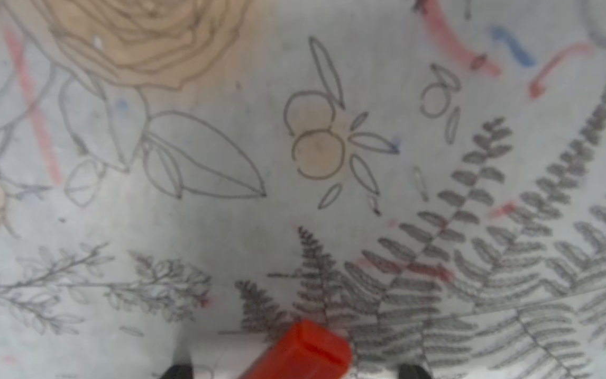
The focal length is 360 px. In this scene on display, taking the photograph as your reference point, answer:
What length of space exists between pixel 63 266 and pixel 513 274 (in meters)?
0.106

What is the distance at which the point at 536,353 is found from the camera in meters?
0.104

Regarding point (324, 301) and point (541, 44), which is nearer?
point (541, 44)

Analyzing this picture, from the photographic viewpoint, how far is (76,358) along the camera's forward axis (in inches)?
3.53

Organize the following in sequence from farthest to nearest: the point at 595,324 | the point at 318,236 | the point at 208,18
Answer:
the point at 595,324
the point at 318,236
the point at 208,18

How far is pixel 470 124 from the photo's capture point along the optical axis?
0.072 m

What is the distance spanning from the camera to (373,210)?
0.259 ft

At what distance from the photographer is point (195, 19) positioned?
0.059 meters

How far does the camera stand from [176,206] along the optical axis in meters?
0.074

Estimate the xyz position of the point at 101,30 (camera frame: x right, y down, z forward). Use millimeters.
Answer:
(-34, -25, 59)

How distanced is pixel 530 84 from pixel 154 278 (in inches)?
3.45

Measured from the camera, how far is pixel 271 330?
0.091 meters

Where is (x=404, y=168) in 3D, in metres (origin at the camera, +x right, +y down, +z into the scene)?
(0.021, -0.004, 0.075)

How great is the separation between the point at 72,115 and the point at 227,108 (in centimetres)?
2.8

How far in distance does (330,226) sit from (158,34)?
4.9cm

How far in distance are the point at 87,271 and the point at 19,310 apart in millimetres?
20

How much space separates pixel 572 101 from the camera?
7.2 cm

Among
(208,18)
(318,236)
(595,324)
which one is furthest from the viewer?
(595,324)

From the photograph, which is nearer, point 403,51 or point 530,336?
point 403,51

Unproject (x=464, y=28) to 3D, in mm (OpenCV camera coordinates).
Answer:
(29, -27, 64)

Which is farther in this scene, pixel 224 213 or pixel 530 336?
pixel 530 336

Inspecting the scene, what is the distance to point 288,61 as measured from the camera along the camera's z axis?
64mm

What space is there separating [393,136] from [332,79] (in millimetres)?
17
